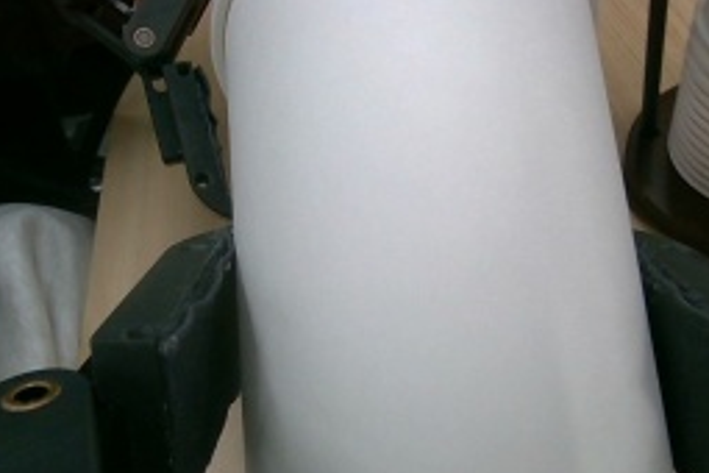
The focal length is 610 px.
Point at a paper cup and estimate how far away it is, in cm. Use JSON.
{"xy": [454, 429], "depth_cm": 6.7}
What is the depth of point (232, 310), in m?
0.085
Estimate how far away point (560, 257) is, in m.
0.073
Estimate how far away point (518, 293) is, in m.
0.070
